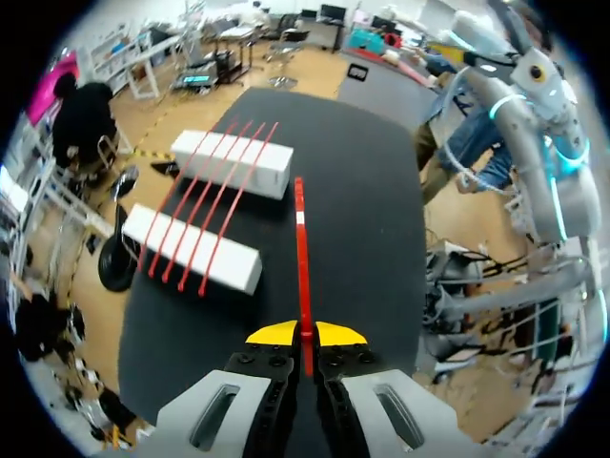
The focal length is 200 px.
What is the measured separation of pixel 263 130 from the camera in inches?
21.46

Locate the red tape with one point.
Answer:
[302,248]

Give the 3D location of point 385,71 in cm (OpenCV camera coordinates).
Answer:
(60.5, -131.3, 111.9)

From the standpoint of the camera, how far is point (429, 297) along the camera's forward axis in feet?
3.42

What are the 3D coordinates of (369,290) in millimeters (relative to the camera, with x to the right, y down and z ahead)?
(130, 119, 416)

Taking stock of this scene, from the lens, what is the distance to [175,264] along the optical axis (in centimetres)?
36.2

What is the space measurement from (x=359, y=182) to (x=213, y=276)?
0.43 metres

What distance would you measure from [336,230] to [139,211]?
424 millimetres

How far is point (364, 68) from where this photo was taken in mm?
1157

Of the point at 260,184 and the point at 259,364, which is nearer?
the point at 259,364

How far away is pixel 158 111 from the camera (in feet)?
5.17

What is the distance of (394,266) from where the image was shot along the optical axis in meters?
0.45

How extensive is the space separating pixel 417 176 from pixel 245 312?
2.096 ft

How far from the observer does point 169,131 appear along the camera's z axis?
1471mm

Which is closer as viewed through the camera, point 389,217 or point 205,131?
point 389,217

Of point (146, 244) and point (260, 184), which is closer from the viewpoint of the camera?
point (146, 244)

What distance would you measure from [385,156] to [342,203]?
0.27m

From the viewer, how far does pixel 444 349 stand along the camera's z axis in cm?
79.1
